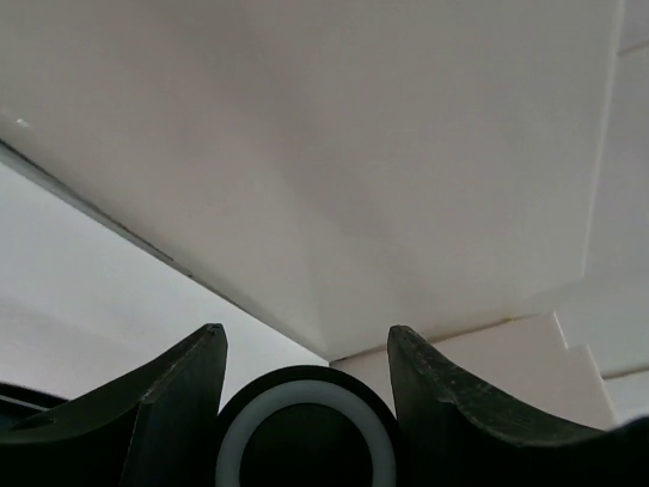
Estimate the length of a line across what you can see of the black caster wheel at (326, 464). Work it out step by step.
True span ≈ 4.7 cm
Opposite edges: (209, 464), (404, 464)
Span in the image = 404 - 209 = 195 px
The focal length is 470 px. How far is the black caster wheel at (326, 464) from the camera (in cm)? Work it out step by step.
Distance from the camera = focal length · true span / span in the image = 470 · 4.7 / 195 = 11.3 cm
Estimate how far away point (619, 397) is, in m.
1.720
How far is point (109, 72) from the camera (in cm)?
39.9
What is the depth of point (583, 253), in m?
0.790
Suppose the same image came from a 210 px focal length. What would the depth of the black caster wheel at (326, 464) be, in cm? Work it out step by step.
Distance from the camera = focal length · true span / span in the image = 210 · 4.7 / 195 = 5.1 cm
